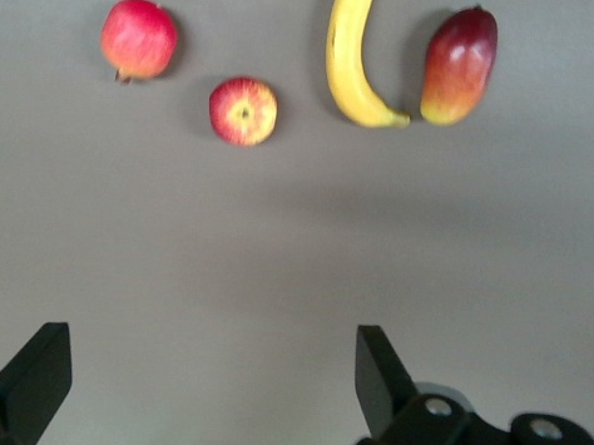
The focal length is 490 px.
Would pushing the red-yellow fruit at (460,54) toward the long yellow banana send it rightward in this image? No.
Which direction, left or right, in the image should the long yellow banana be carried to place it onto the apple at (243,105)? Left.
If an object at the centre and the red-yellow fruit at (460,54) were listed from left to right, would the red-yellow fruit at (460,54) be listed after or before the centre object? After.
